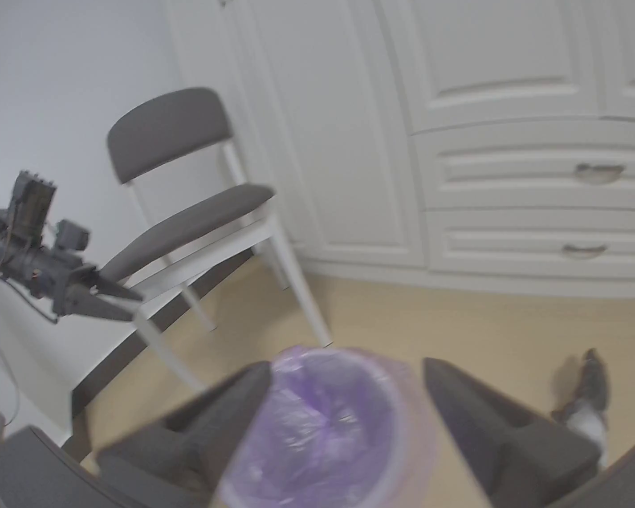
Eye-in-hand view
Of the spot at pixel (252, 303) and the spot at pixel (246, 277), the one in front from the camera's view is the spot at pixel (252, 303).
Straight-line distance, the spot at pixel (180, 196) to the spot at pixel (349, 184): 843mm.
The camera's distance to the spot at pixel (180, 196) comes out to 999mm.
Behind the spot at pixel (532, 98), at a greater camera distance, sits the spot at pixel (362, 134), by 247mm.
From the lens, the spot at pixel (386, 236) is about 634mm away.
